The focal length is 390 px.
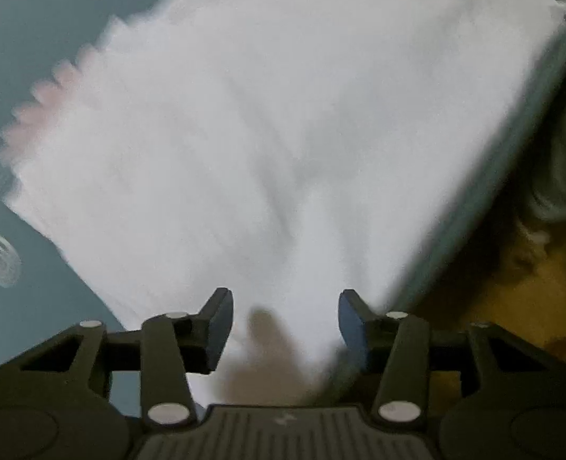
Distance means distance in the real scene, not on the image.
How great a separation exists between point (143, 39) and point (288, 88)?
146 millimetres

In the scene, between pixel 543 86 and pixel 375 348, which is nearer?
pixel 375 348

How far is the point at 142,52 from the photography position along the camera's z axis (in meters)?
0.284

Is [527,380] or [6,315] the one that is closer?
[527,380]

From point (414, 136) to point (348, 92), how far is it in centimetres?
5.2

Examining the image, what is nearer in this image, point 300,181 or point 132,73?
point 300,181

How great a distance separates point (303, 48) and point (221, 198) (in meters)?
0.127

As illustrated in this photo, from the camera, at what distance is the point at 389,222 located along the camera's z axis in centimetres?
21.1

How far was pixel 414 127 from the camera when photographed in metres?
0.228

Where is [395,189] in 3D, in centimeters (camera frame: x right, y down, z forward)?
(6.4, -2.3, 21.7)

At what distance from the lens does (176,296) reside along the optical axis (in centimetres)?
20.6

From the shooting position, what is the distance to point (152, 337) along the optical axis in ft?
0.308

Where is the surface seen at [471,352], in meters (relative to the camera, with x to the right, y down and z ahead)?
(0.044, 0.029, 0.082)

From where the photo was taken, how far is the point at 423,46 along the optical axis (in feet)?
0.816

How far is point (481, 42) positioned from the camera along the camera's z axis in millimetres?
247

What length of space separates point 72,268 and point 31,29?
316 mm

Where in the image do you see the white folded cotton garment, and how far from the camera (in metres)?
(289, 124), 0.237 metres

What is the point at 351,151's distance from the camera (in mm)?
227
